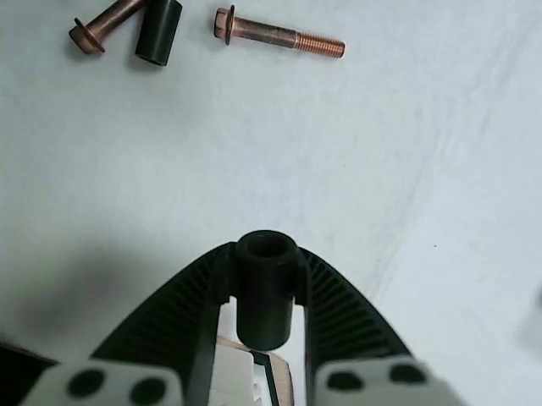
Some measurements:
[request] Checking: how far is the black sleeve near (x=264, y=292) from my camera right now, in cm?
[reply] 12.6 cm
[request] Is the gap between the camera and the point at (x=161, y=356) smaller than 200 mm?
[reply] yes
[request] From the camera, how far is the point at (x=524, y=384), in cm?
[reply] 26.6 cm
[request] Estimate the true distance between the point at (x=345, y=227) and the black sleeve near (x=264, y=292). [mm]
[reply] 125 mm
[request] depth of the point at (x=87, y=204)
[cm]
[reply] 23.1 cm
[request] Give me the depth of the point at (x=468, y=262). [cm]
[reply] 24.9 cm
